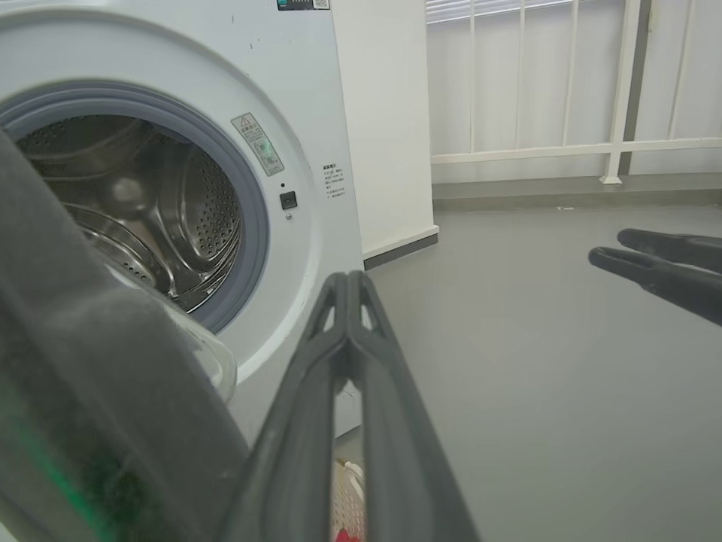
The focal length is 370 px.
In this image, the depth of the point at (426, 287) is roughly 119cm.
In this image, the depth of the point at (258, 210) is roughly 49cm.
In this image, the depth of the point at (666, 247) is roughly 22cm.
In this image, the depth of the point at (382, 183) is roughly 126cm.
